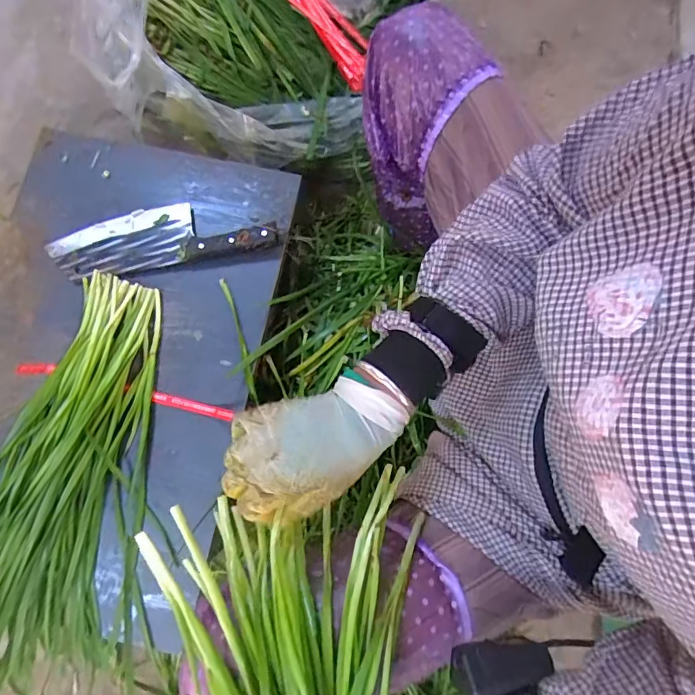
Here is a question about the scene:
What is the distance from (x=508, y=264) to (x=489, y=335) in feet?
0.19

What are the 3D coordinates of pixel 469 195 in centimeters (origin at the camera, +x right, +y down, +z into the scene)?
(13.6, -17.0, 51.7)

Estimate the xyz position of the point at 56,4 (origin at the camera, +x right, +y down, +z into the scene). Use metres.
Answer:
(-0.681, -0.801, 1.086)

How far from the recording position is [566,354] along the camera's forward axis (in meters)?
0.29

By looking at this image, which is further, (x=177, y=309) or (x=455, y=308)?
(x=177, y=309)

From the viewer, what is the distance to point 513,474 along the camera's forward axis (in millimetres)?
414

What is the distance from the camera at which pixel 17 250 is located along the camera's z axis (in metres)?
0.61

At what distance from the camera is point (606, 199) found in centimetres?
31.5

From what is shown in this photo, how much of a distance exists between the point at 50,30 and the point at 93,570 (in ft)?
3.96

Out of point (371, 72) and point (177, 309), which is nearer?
point (371, 72)

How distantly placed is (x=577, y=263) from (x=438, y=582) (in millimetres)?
279

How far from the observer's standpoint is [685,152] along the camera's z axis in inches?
9.29

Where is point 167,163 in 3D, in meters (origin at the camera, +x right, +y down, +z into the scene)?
(-0.248, -0.254, 0.642)

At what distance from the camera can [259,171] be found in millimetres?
634

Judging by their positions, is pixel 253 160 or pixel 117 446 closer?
pixel 117 446

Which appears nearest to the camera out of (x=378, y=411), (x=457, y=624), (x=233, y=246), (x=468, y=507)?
(x=378, y=411)

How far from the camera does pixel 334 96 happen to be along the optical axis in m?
0.78

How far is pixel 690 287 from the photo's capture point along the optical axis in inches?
9.07

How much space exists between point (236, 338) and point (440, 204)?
29.4 centimetres

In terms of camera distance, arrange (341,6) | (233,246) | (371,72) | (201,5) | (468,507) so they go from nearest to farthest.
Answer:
(468,507) < (371,72) < (233,246) < (201,5) < (341,6)

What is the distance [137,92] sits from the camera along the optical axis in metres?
0.74

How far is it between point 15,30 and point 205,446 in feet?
3.88

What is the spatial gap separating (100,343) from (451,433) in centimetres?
41.9
